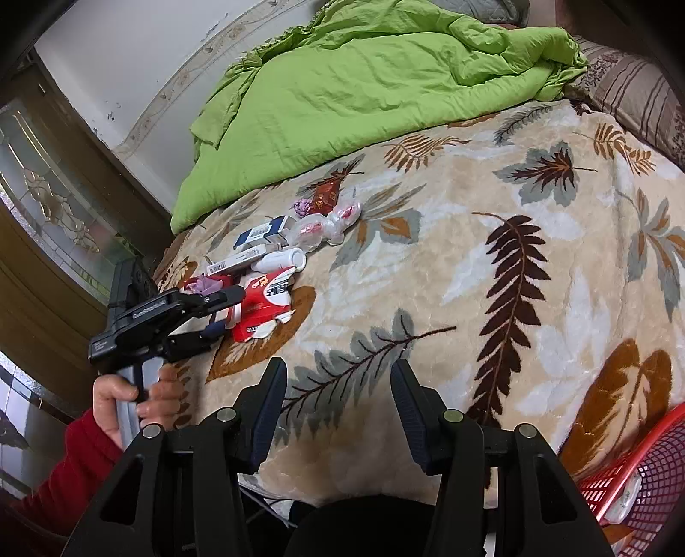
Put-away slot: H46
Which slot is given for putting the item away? The item goes in slot H46.
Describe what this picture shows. A person in a red sleeve holds a gripper tool near a small pile of wrappers, boxes and a white bottle on a leaf-patterned bed, with a bright green comforter bunched up behind.
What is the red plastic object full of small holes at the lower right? A basket
Estimate the true distance between the spot at (350, 202) and the blanket at (450, 279). Use inches. 6.7
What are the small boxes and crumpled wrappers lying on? The leaf-patterned bed cover
